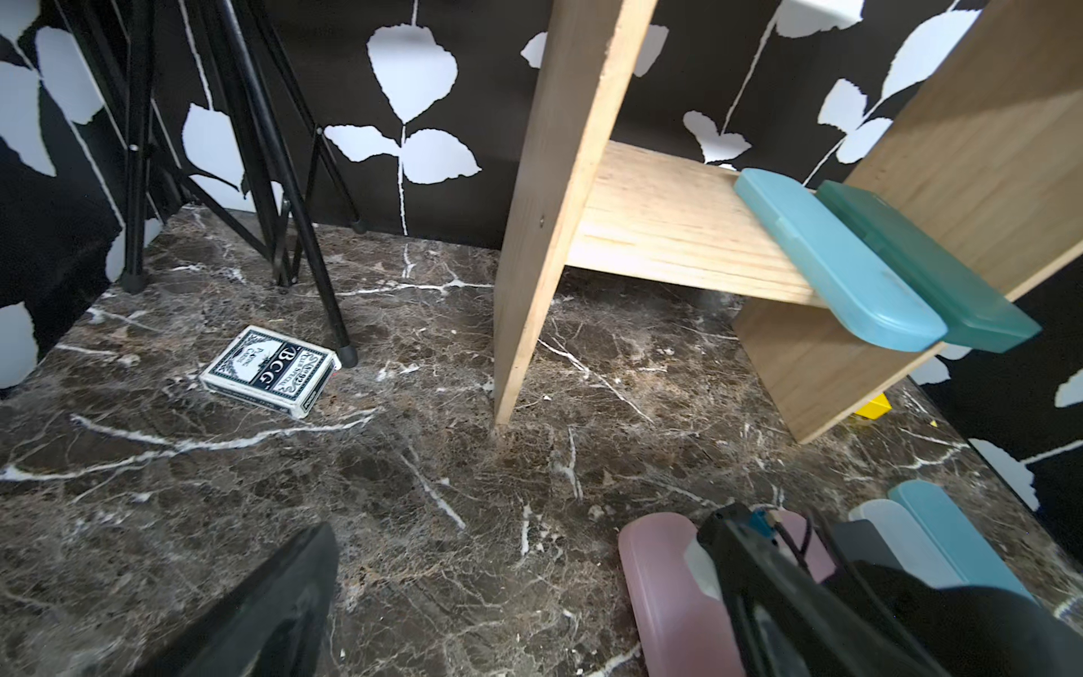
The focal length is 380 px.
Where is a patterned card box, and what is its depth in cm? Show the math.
Pixel: (268, 371)
Edge pixels: (220, 354), (323, 387)
Size in the image = sqrt((323 - 220)**2 + (387 - 354)**2) = 108 px
Real size ~ 9.6 cm
Distance from the camera = focal length * real size / size in the image = 380 * 9.6 / 108 = 33.8 cm
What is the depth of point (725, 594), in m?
0.10
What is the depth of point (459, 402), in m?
0.40
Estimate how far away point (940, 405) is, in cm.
65.8
